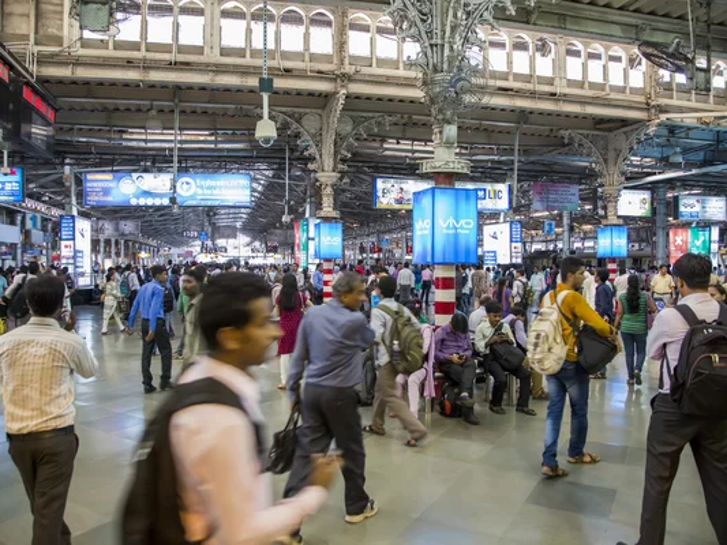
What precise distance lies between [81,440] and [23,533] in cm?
187

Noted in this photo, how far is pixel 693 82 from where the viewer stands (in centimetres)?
753

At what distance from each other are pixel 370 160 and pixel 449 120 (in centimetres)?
1396

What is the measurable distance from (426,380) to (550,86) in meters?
11.1

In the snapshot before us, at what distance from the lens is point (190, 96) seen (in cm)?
1352

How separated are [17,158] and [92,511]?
18767 millimetres

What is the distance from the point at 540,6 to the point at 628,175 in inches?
700

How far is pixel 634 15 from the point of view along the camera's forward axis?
851cm

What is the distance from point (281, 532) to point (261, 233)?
57.2 m

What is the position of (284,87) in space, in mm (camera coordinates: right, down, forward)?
(-1833, -4272, 12173)

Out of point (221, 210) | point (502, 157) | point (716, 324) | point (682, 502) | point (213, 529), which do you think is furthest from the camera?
point (221, 210)

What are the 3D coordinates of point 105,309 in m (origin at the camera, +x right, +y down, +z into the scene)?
(-6.38, 0.93, 12.92)

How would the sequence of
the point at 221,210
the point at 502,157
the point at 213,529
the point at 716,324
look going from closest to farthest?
1. the point at 213,529
2. the point at 716,324
3. the point at 502,157
4. the point at 221,210

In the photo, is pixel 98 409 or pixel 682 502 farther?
pixel 98 409

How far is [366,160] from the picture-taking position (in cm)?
2019

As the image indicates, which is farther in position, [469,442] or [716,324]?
[469,442]

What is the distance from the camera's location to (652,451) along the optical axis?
9.89ft

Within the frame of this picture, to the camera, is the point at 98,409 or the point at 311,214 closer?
the point at 98,409

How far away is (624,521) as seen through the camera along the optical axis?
3.63 meters

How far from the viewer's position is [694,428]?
114 inches

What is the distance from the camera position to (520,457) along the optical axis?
4.83m

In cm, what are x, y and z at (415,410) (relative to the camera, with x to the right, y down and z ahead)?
(55, 146, 560)

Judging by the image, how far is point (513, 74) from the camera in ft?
44.9
